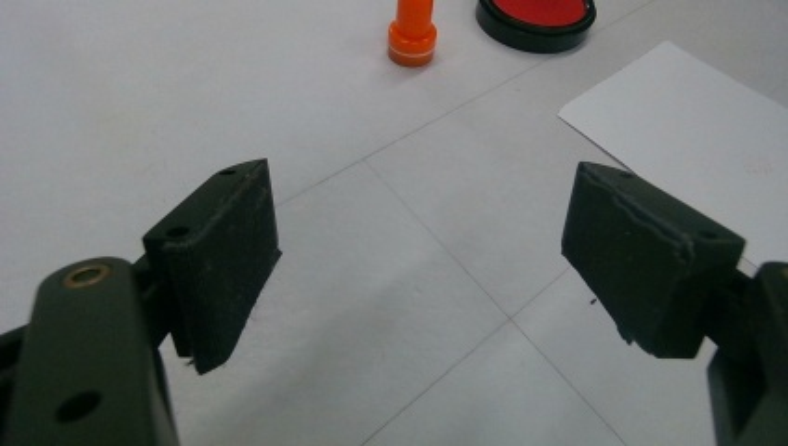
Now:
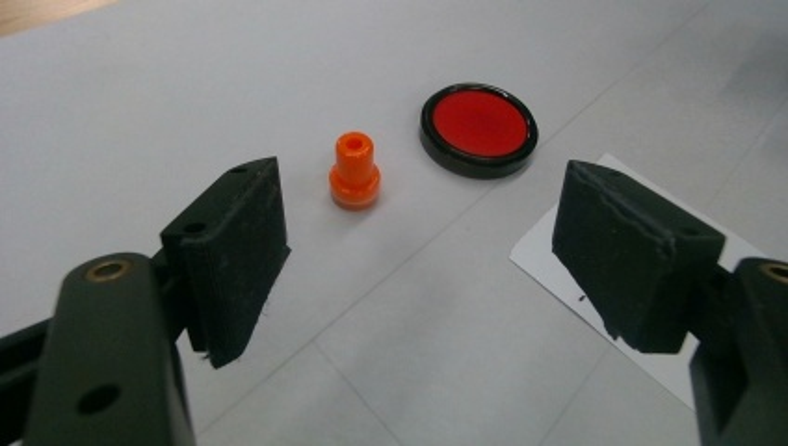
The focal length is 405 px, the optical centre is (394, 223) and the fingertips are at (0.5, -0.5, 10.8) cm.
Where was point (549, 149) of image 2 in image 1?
[606, 34]
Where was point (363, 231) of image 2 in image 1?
[416, 83]
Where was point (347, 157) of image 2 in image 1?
[409, 1]
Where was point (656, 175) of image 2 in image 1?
[719, 63]
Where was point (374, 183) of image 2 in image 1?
[431, 38]
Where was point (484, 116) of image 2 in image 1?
out of view
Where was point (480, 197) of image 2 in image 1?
[532, 66]
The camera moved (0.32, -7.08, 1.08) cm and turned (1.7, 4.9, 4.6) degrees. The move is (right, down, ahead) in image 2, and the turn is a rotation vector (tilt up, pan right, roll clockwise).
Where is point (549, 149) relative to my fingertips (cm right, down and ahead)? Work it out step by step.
Same point in image 1: (606, 34)
Lens distortion: small
Without the rotation = (606, 34) rotated by (-1.7, -4.9, -4.6) degrees = (547, 41)
Shift in y = 41 - 149 = -108 px
Pixels from centre = 41 - 223 = -182 px
Depth = (focal length * move down - pixels from centre * move ahead) / shift = (405 * (-7.08) - (-182) * 1.08) / (-108) = (-2867.4 - (-196.56)) / (-108) = -2670.84 / (-108) = 24.7 cm
Right of the camera = (x - centre x) * depth / focal length = (549 - 394) * 24.7 / 405 = 9.5 cm
Down from the camera = (y - centre y) * depth / focal length = (149 - 223) * 24.7 / 405 = -4.5 cm
From the fingertips = (right, down, depth) - fingertips = (9.5, -4.5, 24.7) - (0.5, -0.5, 10.8) = (9.0, -4.0, 13.9) cm
If I closed now, would that point be between the fingertips? no
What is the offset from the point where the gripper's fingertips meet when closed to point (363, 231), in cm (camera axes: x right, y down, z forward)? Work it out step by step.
Same point in image 1: (416, 83)
Lens distortion: small
Without the rotation = (416, 83) rotated by (-1.7, -4.9, -4.6) degrees = (371, 96)
Shift in y = 96 - 231 = -135 px
Pixels from centre = 96 - 223 = -127 px
Depth = (focal length * move down - pixels from centre * move ahead) / shift = (405 * (-7.08) - (-127) * 1.08) / (-135) = (-2867.4 - (-137.16)) / (-135) = -2730.24 / (-135) = 20.2 cm
Right of the camera = (x - centre x) * depth / focal length = (363 - 394) * 20.2 / 405 = -1.5 cm
Down from the camera = (y - centre y) * depth / focal length = (231 - 223) * 20.2 / 405 = 0.4 cm
From the fingertips = (right, down, depth) - fingertips = (-1.5, 0.4, 20.2) - (0.5, -0.5, 10.8) = (-2.0, 0.9, 9.4) cm
If I closed now, would that point be between the fingertips? no
